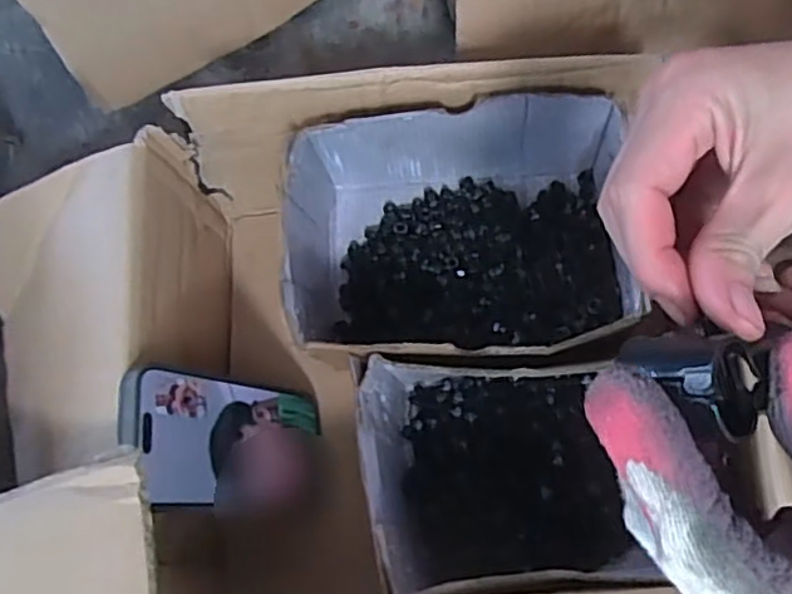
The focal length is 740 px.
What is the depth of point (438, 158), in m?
0.423
